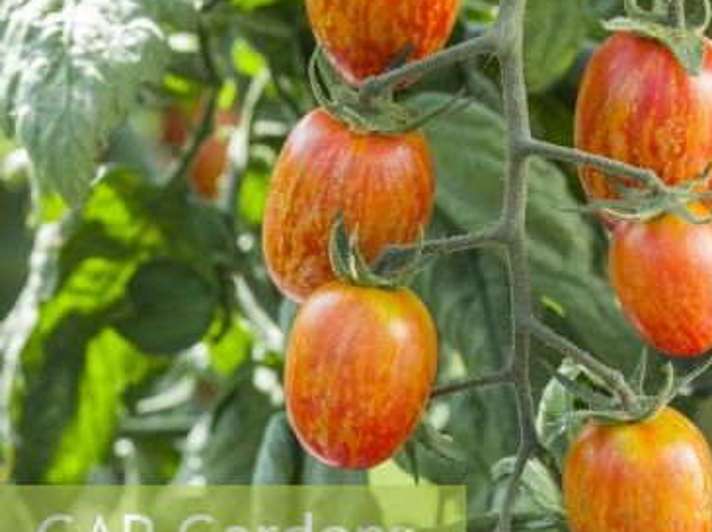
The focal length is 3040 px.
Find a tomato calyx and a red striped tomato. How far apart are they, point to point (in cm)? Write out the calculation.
Tomato calyx: pixel (603, 406), depth ≈ 64.7 cm
Red striped tomato: pixel (344, 191), depth ≈ 64.4 cm
Offset across the image ≈ 7.2 cm
Depth offset = 64.7 - 64.4 = 0.3 cm
Distance = √(offset across the image² + depth offset²) = √(7.2² + 0.3²) = 7.2 cm
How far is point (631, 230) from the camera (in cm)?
65.2
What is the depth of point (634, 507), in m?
0.640
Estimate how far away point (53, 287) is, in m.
0.904
